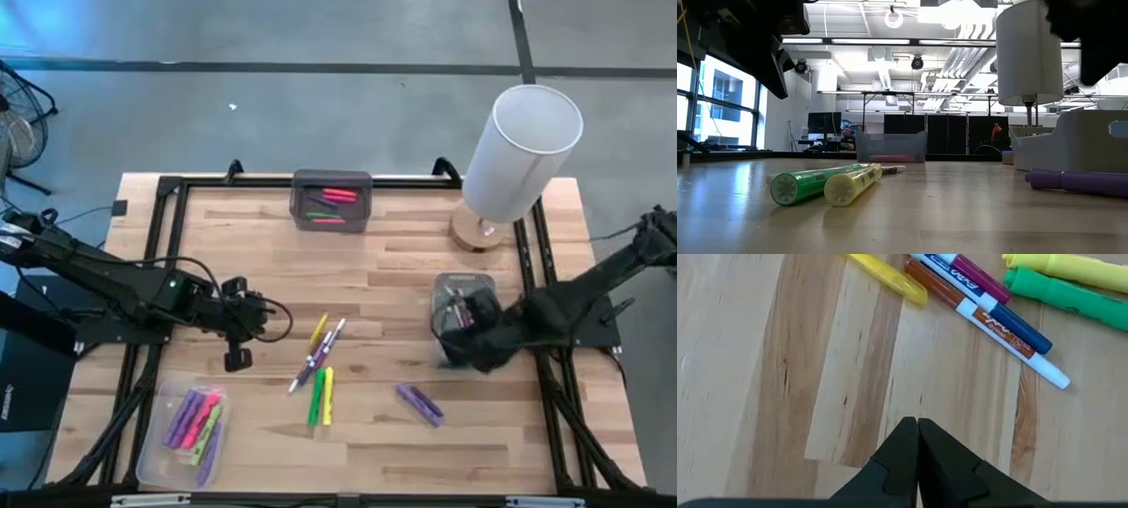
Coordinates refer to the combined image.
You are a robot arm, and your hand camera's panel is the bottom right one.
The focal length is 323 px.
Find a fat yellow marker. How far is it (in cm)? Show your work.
Position in the image: (1091, 271)
Edge pixels: (1088, 285), (1094, 258)
Size in pixels = √((1094 - 1088)² + (285 - 258)²) = 28 px
Physical size ≈ 1.8 cm
Distance = focal length · physical size / size in pixels = 323 · 1.8 / 28 = 20.8 cm
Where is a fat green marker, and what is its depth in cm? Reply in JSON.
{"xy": [1093, 303], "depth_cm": 21.6}
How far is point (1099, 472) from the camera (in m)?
0.212
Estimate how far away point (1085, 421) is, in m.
0.217
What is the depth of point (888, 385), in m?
0.215
